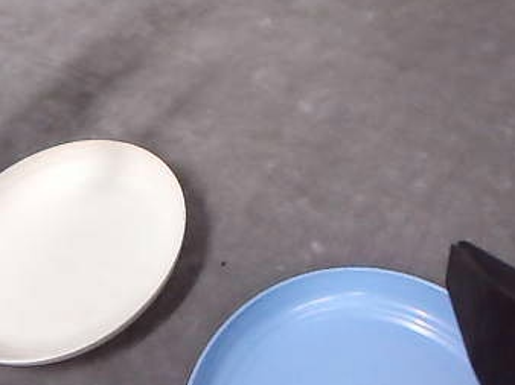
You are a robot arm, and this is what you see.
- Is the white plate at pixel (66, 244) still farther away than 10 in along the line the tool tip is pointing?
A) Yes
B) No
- A)
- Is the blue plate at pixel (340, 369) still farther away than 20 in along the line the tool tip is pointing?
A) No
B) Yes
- A)
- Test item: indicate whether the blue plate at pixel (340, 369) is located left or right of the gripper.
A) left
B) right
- B)
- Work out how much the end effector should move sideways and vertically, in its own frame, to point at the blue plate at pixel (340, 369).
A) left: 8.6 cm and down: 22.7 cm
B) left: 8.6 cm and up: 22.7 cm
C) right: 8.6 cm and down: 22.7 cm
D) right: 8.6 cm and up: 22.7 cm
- C)
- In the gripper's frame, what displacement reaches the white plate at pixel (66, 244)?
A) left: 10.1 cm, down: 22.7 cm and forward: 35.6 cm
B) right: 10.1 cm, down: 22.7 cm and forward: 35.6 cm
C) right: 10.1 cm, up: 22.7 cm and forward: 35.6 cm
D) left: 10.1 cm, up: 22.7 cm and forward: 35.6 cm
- A)
